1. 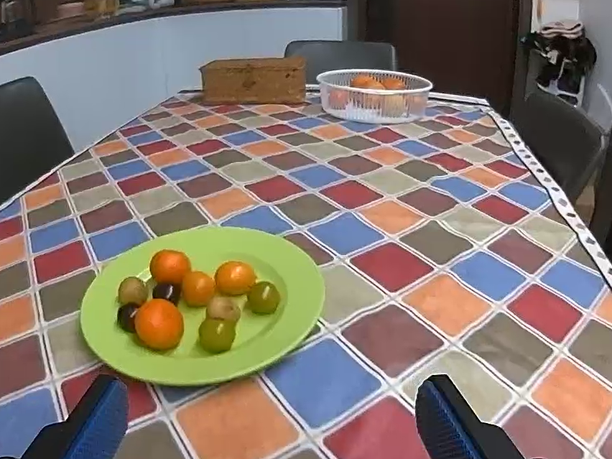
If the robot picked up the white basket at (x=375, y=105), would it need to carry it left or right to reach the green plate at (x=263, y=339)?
left
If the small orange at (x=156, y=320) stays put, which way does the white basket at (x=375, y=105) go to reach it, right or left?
left
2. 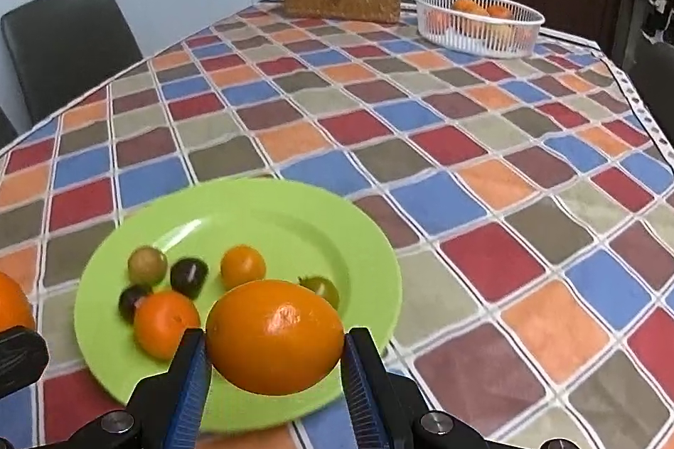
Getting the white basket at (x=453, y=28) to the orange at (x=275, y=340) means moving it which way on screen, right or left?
left
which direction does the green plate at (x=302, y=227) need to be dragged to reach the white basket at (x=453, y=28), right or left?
right
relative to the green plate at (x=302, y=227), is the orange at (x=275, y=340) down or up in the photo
down
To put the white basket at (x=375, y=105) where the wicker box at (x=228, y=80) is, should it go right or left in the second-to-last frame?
left
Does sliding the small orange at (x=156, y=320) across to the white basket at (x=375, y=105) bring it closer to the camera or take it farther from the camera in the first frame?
farther
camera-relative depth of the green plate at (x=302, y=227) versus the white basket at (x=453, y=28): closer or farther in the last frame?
closer
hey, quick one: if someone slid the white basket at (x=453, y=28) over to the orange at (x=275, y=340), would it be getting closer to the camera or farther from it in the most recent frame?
closer
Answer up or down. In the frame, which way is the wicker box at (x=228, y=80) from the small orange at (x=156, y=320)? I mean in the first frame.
up
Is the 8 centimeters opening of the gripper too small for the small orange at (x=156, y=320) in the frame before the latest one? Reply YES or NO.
NO
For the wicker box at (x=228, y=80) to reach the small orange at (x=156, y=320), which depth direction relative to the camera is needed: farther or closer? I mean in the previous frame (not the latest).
closer
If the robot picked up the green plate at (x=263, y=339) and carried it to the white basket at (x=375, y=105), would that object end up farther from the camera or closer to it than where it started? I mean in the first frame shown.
farther
